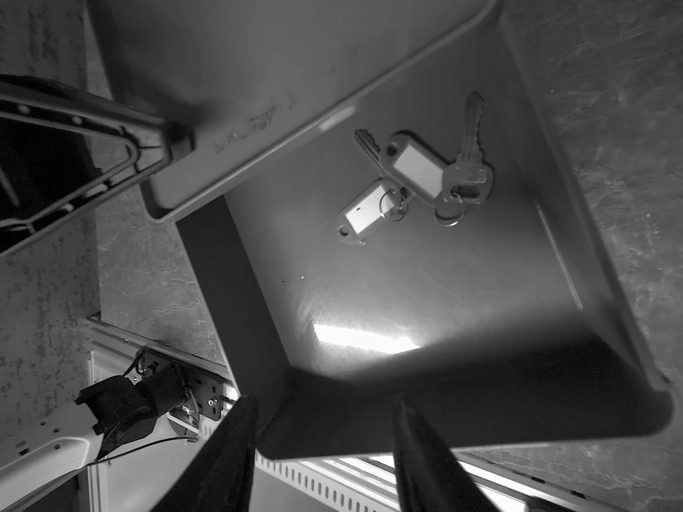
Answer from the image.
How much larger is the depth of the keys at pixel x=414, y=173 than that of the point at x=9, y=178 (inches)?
2.6 inches

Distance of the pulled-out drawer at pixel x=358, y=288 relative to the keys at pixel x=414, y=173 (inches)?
3.1 inches

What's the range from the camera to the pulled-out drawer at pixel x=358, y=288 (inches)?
7.9 inches

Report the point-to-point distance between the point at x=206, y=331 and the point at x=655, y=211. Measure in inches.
21.6 inches

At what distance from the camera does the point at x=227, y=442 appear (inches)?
3.0 inches

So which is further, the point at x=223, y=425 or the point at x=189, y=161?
the point at x=189, y=161

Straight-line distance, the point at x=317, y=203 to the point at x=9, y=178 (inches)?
5.9 inches

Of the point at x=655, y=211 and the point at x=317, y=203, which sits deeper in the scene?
the point at x=655, y=211

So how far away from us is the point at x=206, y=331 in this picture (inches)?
18.4 inches

